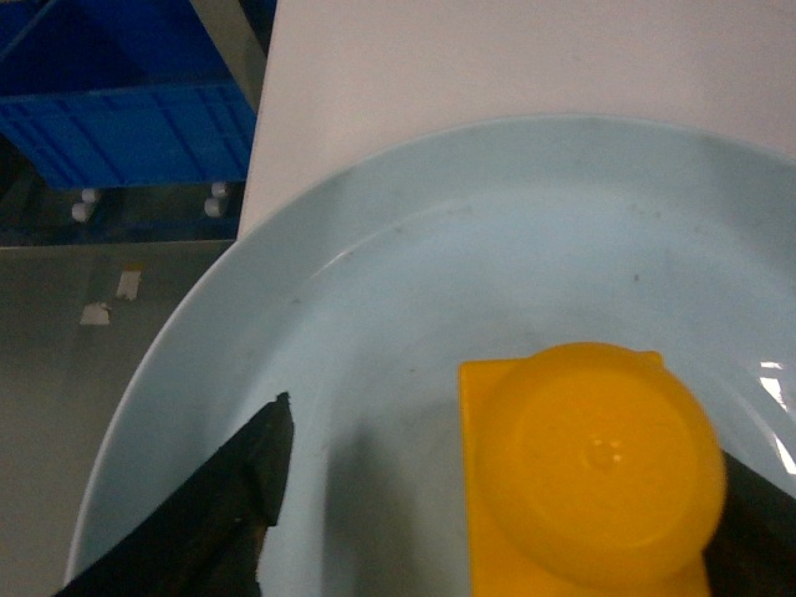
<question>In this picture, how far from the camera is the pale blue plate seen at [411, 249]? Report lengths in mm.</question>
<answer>125 millimetres</answer>
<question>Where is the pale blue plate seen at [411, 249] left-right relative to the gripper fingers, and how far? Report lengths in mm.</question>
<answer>7 millimetres left</answer>
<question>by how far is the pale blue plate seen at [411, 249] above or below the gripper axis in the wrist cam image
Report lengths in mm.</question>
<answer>20 millimetres up</answer>
